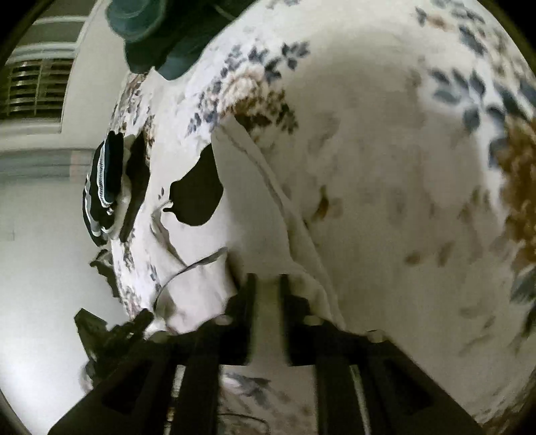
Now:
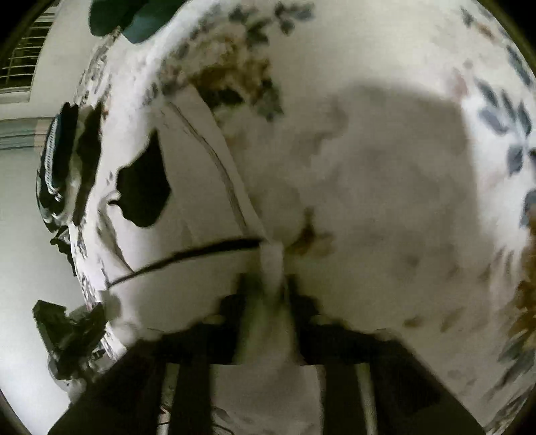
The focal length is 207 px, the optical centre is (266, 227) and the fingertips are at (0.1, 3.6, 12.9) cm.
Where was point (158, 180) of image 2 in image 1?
[210, 187]
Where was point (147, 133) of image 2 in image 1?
[196, 153]
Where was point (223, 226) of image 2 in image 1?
[265, 210]
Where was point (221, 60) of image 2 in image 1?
[251, 93]
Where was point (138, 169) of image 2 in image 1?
[191, 180]
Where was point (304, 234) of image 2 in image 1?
[321, 204]
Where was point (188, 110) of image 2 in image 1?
[232, 130]
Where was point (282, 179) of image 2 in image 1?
[304, 171]
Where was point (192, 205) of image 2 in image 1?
[240, 199]
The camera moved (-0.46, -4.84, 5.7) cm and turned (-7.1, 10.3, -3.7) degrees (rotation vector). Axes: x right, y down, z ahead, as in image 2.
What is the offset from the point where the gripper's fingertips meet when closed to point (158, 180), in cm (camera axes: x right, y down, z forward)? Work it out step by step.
Same point in image 1: (210, 187)
Lens distortion: too large to triangulate
Depth by eye ≈ 20.7 cm
Right of the camera ≈ -12.2 cm
Down from the camera ≈ -5.4 cm
Offset = (right, down, depth) - fingertips = (-12.2, -5.4, 20.7) - (0.1, 3.6, 12.9) = (-12.3, -9.0, 7.8) cm
Between the fingers? no
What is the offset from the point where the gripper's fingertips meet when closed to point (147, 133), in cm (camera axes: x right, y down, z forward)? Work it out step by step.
Same point in image 1: (196, 153)
Lens distortion: too large to triangulate
Depth by eye ≈ 21.6 cm
Right of the camera ≈ -15.5 cm
Down from the camera ≈ -12.3 cm
Offset = (right, down, depth) - fingertips = (-15.5, -12.3, 21.6) - (0.1, 3.6, 12.9) = (-15.6, -15.9, 8.7) cm
Between the fingers? no
